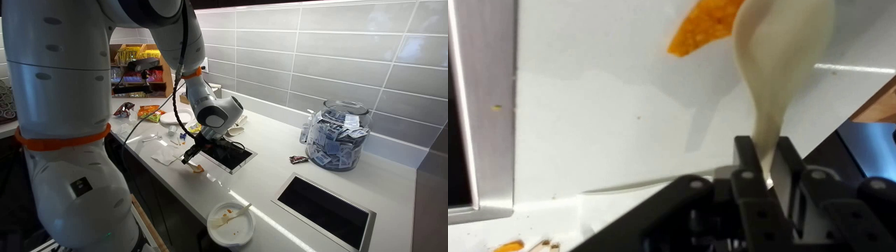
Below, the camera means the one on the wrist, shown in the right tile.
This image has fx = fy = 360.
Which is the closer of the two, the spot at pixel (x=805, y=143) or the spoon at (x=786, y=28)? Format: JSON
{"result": "spoon at (x=786, y=28)"}
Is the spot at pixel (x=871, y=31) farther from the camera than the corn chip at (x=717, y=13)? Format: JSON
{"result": true}
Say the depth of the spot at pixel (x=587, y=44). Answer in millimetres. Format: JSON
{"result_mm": 128}
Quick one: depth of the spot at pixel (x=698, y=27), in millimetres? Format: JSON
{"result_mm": 132}
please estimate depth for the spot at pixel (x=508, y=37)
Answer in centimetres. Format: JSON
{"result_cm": 11.7}
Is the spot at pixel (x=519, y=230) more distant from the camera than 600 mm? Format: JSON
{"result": false}
